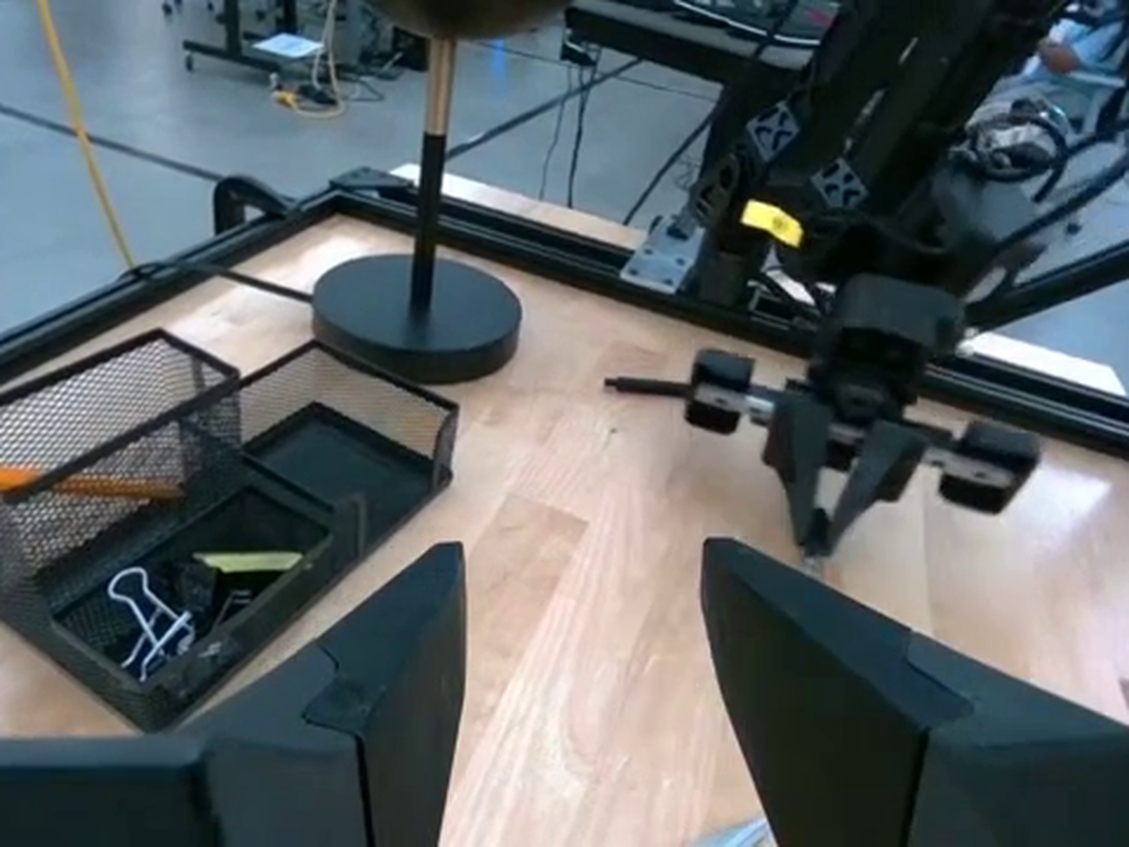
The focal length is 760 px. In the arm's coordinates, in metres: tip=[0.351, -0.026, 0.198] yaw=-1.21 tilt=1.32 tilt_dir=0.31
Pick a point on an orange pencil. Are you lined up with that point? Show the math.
Orange pencil: pixel (59, 481)
Going straight down, the gripper lands: below the picture
Offset right in the picture ≈ -0.151 m
Offset up in the picture ≈ 0.134 m
Picture right, in the arm's axes = (cos(yaw), sin(yaw)) = (cos(-1.21), sin(-1.21)) = (0.353, -0.936)
Picture up, in the arm's axes = (-sin(yaw), cos(yaw)) = (0.936, 0.353)
Move = offset right × picture right + offset up × picture up = -0.151 × (0.353, -0.936) + 0.134 × (0.936, 0.353) = (0.072, 0.189) m
New position = tip + move = (0.351, -0.026) + (0.072, 0.189) = (0.423, 0.163) m
Distance to move = √(0.072² + 0.189²) = 0.202 m
Lined up (within 0.02 m)? 0.202 ≥ 0.02, so no
